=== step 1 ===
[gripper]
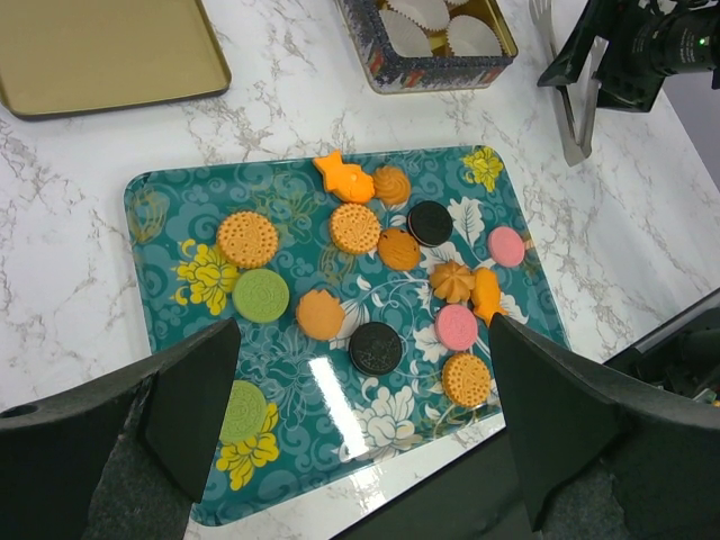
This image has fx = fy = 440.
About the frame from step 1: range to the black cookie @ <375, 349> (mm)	368
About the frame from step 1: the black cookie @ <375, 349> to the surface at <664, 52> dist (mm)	402
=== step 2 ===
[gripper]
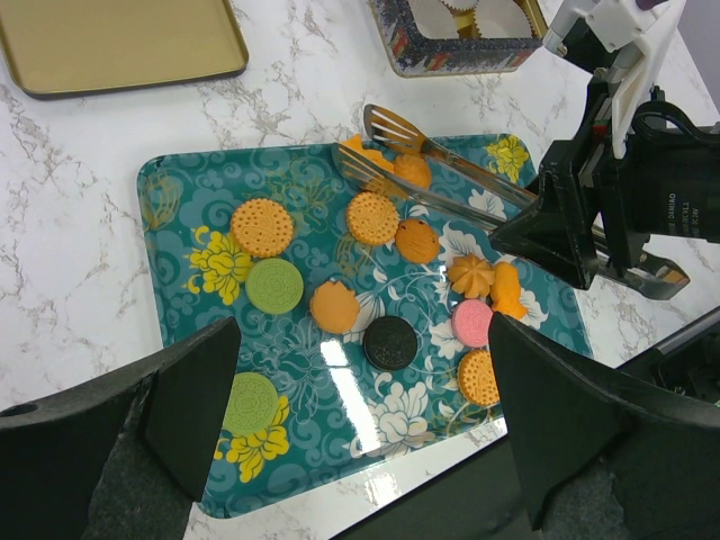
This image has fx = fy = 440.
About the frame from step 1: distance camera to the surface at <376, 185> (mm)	420
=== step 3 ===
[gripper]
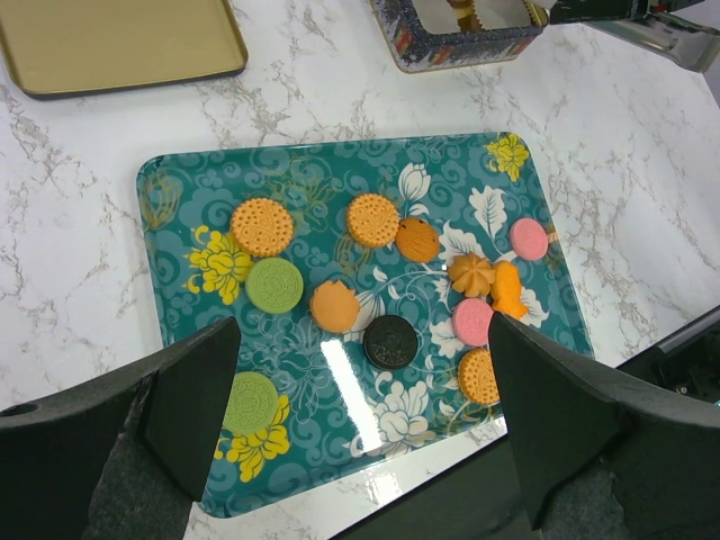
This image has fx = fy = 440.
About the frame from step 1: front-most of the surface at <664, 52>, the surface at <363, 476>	surface at <363, 476>
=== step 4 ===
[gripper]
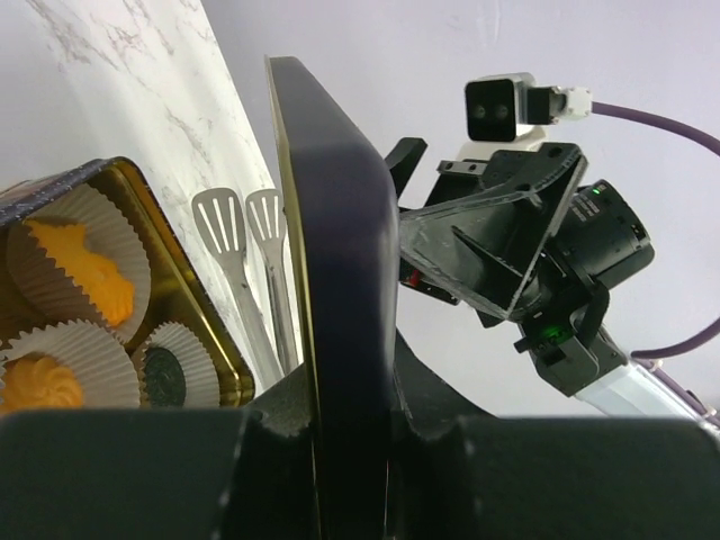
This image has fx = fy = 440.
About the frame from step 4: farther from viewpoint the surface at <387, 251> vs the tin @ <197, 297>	tin @ <197, 297>
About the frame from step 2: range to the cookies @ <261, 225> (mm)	346
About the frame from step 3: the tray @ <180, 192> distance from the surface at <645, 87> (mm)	609
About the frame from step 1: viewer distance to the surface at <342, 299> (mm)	383
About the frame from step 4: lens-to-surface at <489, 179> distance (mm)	273
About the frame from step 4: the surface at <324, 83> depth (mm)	565
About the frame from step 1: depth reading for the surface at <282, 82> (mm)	428
